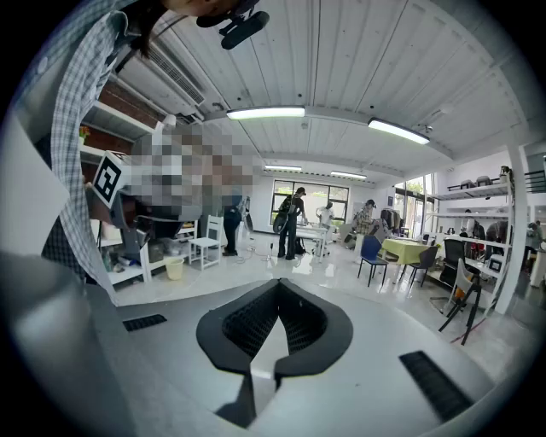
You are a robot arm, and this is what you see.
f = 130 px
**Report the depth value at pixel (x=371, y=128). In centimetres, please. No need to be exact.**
Pixel (x=371, y=128) sits about 184 centimeters away.

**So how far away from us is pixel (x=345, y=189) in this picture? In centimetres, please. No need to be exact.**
Close to 506 centimeters.

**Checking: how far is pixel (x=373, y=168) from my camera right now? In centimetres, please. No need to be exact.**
That's 328 centimeters.

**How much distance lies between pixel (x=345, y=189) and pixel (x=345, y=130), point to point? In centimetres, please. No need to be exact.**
It's about 335 centimeters.

